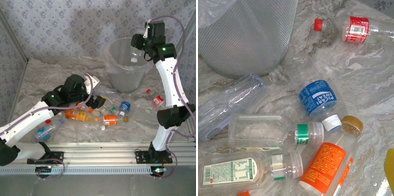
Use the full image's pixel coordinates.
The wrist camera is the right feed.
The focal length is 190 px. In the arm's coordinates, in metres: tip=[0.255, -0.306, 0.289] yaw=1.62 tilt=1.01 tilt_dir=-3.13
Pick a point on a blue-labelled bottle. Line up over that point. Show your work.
Blue-labelled bottle: pixel (318, 97)
Spot straight below the gripper: (279, 194)
Error right in the picture ≈ 0.066 m
Error up in the picture ≈ 0.150 m
Picture right, in the arm's axes = (cos(yaw), sin(yaw)) = (cos(1.62), sin(1.62)) = (-0.049, 0.999)
Picture up, in the arm's axes = (-sin(yaw), cos(yaw)) = (-0.999, -0.049)
Move = error right × picture right + error up × picture up = 0.066 × (-0.049, 0.999) + 0.150 × (-0.999, -0.049) = (-0.153, 0.059) m
New position = tip + move = (0.255, -0.306) + (-0.153, 0.059) = (0.102, -0.247) m
Length of the move = √((-0.153)² + 0.059²) = 0.164 m
Lined up before the move (within 0.02 m)? 0.164 ≥ 0.02, so no
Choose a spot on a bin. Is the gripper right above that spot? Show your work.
Bin: pixel (248, 27)
Spot straight below the gripper: (279, 194)
Error right in the picture ≈ -0.054 m
Error up in the picture ≈ 0.215 m
Picture right, in the arm's axes = (cos(yaw), sin(yaw)) = (cos(1.62), sin(1.62)) = (-0.049, 0.999)
Picture up, in the arm's axes = (-sin(yaw), cos(yaw)) = (-0.999, -0.049)
Move = error right × picture right + error up × picture up = -0.054 × (-0.049, 0.999) + 0.215 × (-0.999, -0.049) = (-0.212, -0.064) m
New position = tip + move = (0.255, -0.306) + (-0.212, -0.064) = (0.043, -0.370) m
Length of the move = √((-0.212)² + (-0.064)²) = 0.221 m
Lined up (within 0.02 m)? 0.221 ≥ 0.02, so no
